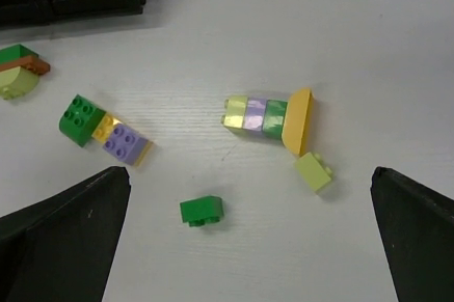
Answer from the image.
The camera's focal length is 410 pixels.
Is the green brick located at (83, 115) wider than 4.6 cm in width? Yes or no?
No.

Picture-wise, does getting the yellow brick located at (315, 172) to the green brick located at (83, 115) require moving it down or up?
Up.

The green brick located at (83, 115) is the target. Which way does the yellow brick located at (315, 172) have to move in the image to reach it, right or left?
Left.

